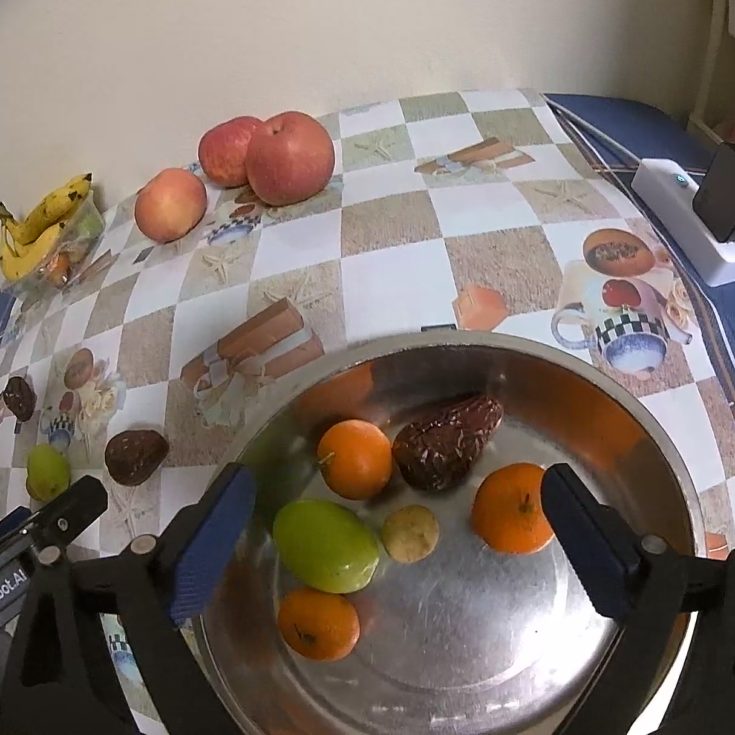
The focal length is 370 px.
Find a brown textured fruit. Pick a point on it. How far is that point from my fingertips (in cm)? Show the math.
Where the fingertips would meet: at (398, 467), depth ≈ 12.9 cm
Brown textured fruit: at (449, 444), depth ≈ 15.6 cm
Forward = object depth − fingertip depth = 15.6 − 12.9 = 2.7 cm
Right of the fingertips ≈ 2.2 cm
Down from the fingertips ≈ -0.2 cm
Straight-line distance = √(forward² + right² + down²) = √(2.7² + 2.2² + (-0.2)²) = 3.5 cm
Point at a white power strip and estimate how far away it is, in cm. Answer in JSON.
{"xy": [694, 221], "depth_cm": 18.9}
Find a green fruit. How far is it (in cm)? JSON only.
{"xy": [326, 544], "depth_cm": 13.8}
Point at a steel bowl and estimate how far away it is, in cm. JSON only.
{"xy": [518, 348], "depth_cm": 16.4}
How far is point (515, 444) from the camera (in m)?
0.173
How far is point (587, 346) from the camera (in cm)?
18.9
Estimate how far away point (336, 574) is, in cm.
13.4
